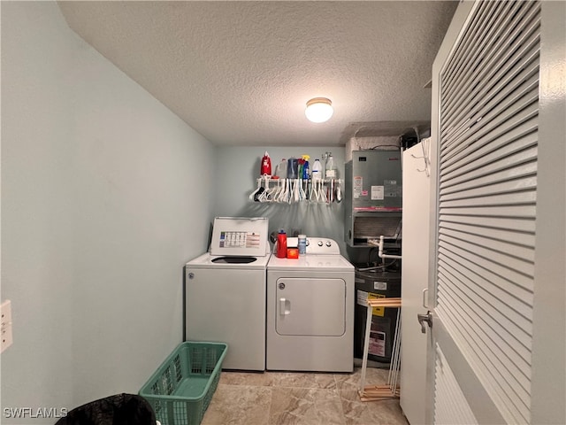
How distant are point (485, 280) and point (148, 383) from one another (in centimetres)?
190

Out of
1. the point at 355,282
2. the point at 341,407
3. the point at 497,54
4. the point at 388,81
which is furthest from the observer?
the point at 355,282

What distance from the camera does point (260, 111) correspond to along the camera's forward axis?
1.80m

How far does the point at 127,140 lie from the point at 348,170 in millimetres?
2094

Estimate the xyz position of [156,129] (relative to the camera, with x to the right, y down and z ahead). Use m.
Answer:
(-0.88, -0.57, 1.59)

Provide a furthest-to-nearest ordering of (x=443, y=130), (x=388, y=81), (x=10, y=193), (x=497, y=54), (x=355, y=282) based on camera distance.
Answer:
(x=355, y=282), (x=388, y=81), (x=443, y=130), (x=10, y=193), (x=497, y=54)

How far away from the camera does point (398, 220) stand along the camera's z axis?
2469 mm

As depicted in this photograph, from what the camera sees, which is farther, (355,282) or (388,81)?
(355,282)

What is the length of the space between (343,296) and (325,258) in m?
0.53

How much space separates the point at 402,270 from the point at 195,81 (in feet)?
5.93

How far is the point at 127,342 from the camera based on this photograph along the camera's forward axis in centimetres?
134

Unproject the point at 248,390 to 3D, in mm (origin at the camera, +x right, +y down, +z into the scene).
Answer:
(-284, 1444, 1870)

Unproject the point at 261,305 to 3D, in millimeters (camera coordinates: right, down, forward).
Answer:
(-193, 832, 2049)

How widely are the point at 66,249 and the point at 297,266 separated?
5.17 feet

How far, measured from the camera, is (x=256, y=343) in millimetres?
2051

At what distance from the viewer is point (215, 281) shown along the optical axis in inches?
81.2

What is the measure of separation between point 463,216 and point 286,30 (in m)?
0.99

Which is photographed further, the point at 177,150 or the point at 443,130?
the point at 177,150

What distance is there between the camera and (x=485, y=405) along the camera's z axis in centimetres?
59

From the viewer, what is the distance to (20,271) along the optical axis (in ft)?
2.55

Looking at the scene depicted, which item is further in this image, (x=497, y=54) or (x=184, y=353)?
(x=184, y=353)

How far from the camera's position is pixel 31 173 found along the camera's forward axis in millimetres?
807

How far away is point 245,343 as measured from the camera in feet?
6.72
